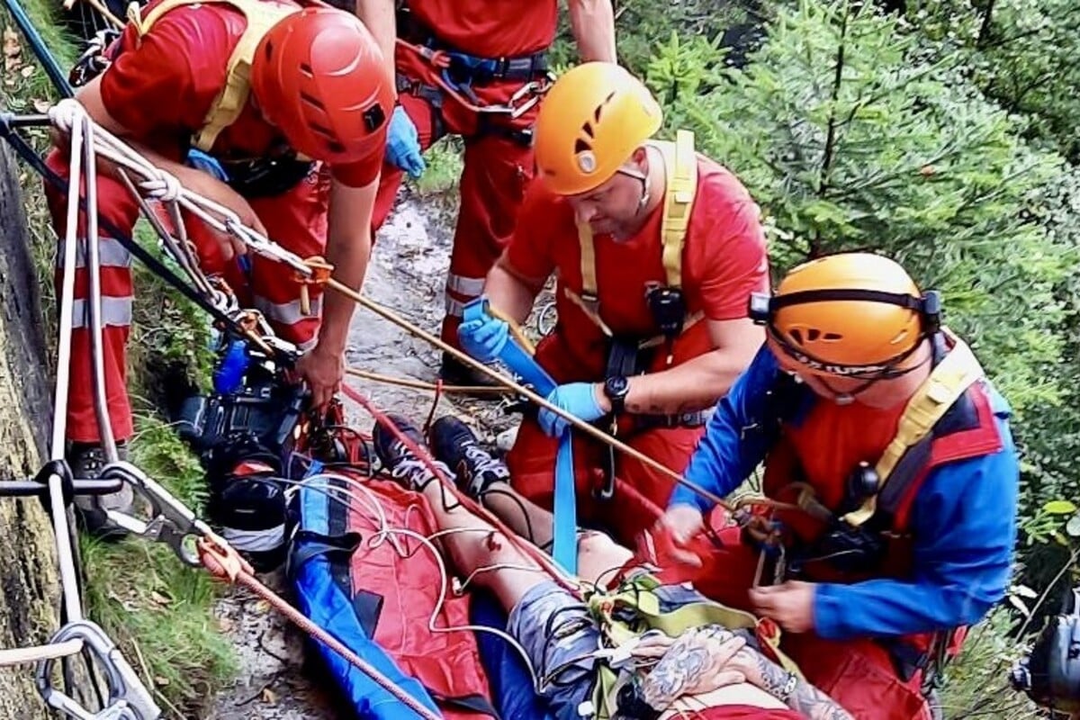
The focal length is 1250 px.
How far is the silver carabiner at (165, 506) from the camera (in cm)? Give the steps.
Opposite edges: (103, 476), (196, 548)
True span ≈ 17.5 cm
Span in the image = √((196 - 103)² + (548 - 476)²) = 118 px
Distance = focal length · true span / span in the image = 1250 · 17.5 / 118 = 185.4 cm
